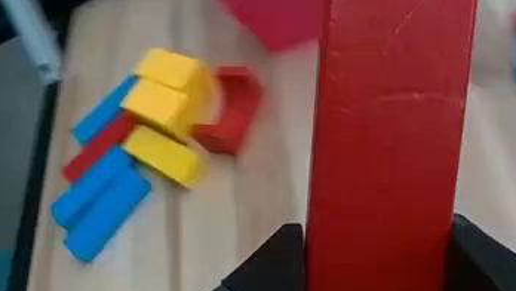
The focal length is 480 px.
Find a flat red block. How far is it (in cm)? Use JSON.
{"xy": [395, 86], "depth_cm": 8.6}
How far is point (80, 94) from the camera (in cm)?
46.7
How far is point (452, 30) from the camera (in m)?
0.083
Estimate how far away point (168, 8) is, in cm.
48.0
